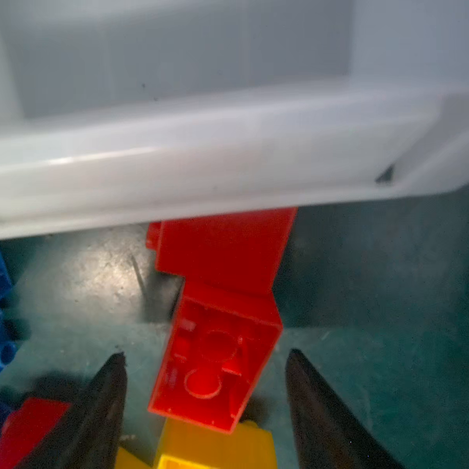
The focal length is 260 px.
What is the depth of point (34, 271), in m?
0.11
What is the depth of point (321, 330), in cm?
10.9
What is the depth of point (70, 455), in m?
0.06
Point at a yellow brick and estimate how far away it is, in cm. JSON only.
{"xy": [194, 446], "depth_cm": 10.6}
